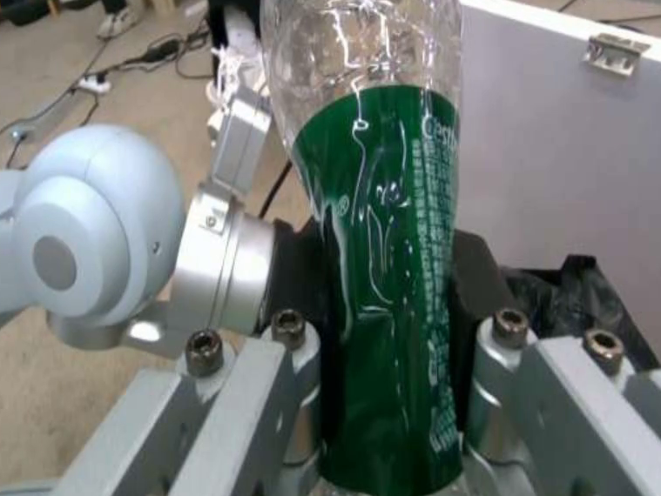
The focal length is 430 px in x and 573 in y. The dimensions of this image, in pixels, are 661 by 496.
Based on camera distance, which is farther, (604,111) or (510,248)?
(510,248)

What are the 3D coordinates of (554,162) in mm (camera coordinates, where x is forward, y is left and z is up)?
(424, -227, 65)

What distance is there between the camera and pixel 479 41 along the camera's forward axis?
1.510 feet

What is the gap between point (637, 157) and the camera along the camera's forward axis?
1.142 feet

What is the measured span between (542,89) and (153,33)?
2.02 meters

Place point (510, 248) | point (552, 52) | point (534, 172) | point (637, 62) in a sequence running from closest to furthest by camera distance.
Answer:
point (637, 62) → point (552, 52) → point (534, 172) → point (510, 248)

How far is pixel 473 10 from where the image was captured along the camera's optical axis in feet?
1.49

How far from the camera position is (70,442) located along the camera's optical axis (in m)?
0.74

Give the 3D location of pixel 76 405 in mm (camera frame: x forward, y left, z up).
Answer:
(790, 469, -218)

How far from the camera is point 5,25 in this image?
2.65 metres

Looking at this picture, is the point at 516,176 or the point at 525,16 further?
the point at 516,176

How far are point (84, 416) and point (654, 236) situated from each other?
862mm

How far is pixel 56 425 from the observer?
30.22 inches

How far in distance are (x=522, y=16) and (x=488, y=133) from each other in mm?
111

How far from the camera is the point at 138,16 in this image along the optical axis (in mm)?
2161

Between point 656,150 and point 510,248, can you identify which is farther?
point 510,248

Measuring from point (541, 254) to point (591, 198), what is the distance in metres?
0.10

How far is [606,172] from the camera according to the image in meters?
0.38

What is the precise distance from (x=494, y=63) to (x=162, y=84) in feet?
4.79

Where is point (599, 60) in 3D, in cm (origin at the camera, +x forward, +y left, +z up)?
(35.2, -22.8, 11.9)

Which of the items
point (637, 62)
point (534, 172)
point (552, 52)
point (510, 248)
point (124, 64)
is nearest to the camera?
point (637, 62)

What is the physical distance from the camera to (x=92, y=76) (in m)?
1.77

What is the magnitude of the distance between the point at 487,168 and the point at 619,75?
0.19 meters
